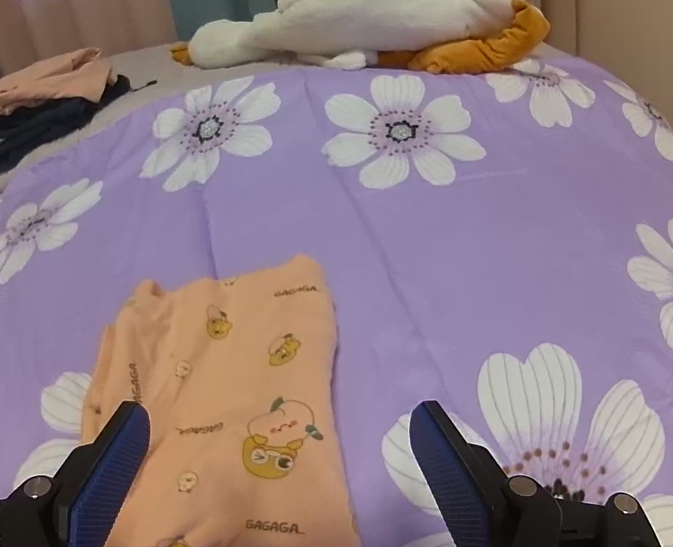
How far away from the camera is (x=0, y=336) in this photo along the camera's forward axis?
1.037 feet

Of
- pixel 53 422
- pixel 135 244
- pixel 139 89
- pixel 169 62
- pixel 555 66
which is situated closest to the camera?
pixel 53 422

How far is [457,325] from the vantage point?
30.0 centimetres

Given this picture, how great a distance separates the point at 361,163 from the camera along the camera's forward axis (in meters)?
0.495

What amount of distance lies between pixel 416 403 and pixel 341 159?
1.138ft

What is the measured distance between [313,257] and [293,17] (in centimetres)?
52.1

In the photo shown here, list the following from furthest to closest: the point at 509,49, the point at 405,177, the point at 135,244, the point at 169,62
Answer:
the point at 169,62 → the point at 509,49 → the point at 405,177 → the point at 135,244

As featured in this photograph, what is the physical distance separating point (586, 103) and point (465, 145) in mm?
289

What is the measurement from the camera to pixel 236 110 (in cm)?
57.3

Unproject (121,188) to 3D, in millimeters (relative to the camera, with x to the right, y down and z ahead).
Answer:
(-314, -133, 521)

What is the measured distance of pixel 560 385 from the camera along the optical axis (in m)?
0.251

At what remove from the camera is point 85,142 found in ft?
1.961

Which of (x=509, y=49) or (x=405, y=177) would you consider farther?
(x=509, y=49)

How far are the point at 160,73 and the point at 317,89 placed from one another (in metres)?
0.506

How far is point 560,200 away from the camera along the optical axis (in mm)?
419

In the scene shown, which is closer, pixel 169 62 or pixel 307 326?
pixel 307 326

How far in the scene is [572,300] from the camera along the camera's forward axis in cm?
30.9

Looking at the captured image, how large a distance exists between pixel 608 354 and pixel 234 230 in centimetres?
37.9

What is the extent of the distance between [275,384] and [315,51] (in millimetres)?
666

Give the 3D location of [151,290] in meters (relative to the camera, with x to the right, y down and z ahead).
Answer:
(-0.158, 0.013, 0.316)

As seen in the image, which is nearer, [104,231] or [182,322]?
[182,322]

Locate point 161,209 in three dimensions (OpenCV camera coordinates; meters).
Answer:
(-0.218, -0.084, 0.464)

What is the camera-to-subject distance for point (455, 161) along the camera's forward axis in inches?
19.32
